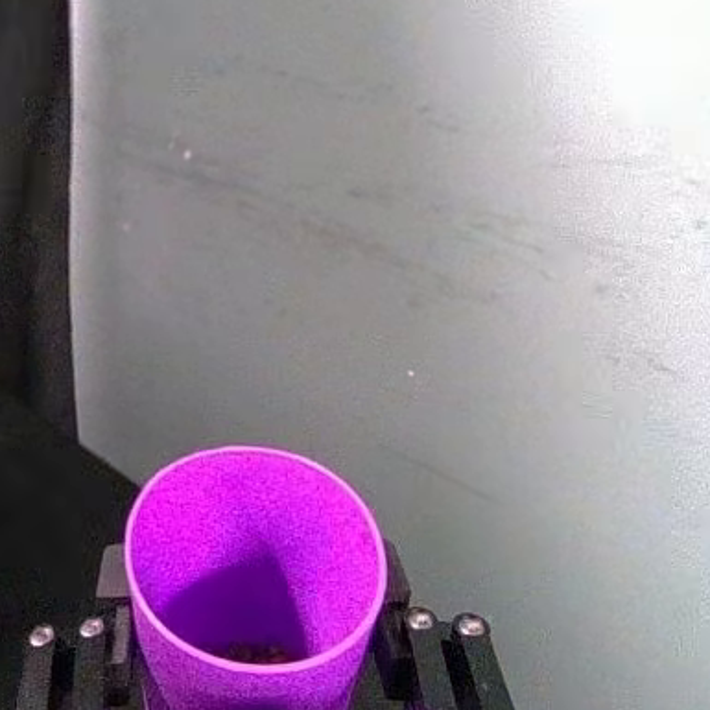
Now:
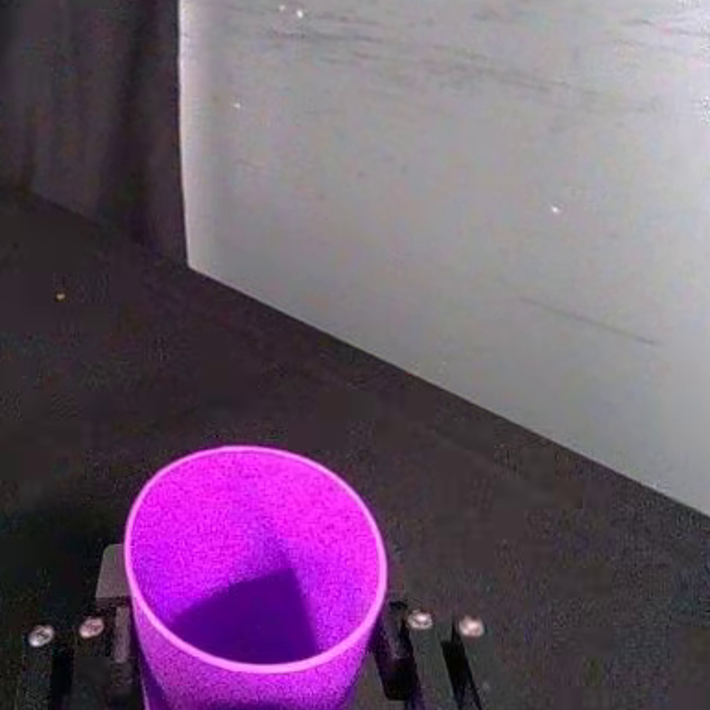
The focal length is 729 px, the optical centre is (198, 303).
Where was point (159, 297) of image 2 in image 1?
[41, 489]
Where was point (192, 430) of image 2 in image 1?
hidden
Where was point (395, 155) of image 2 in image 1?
[273, 301]
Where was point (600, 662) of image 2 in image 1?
out of view
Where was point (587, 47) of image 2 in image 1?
[441, 238]
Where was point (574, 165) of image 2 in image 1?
[429, 337]
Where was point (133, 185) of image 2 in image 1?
[21, 300]
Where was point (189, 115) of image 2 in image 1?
[79, 226]
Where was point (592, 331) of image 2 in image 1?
[442, 482]
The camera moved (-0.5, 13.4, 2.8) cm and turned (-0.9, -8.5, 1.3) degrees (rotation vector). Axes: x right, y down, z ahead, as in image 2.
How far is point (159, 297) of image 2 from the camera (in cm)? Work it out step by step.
Same point in image 1: (41, 489)
Lens distortion: small
With the camera's turn undone = (41, 489) rotated by (0.9, 8.5, -1.3) degrees = (156, 475)
Disparity in y = 475 - 297 = 178 px
Pixels from centre = 475 - 303 = 172 px
Depth = (focal length * move down - pixels from centre * move ahead) / disparity = (729 * 13.4 - 172 * 2.8) / 178 = (9768.6 - 481.6) / 178 = 9287 / 178 = 52.2 cm
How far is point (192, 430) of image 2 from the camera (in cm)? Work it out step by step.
Same point in image 1: hidden, so can't triangulate
Depth ~ 38.1 cm
